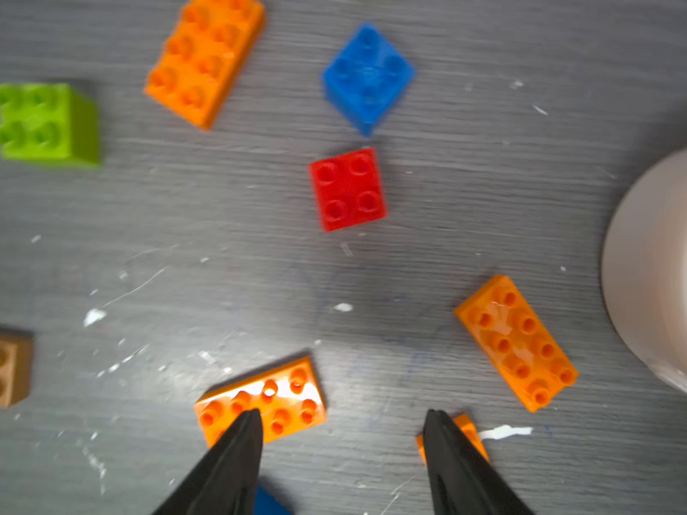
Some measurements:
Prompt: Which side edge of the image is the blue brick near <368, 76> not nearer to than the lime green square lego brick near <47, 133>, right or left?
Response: Left.

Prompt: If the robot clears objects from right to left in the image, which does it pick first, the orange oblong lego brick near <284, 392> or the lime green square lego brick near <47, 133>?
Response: The orange oblong lego brick.

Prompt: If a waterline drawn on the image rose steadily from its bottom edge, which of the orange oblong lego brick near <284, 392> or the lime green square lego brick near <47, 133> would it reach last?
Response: The lime green square lego brick.

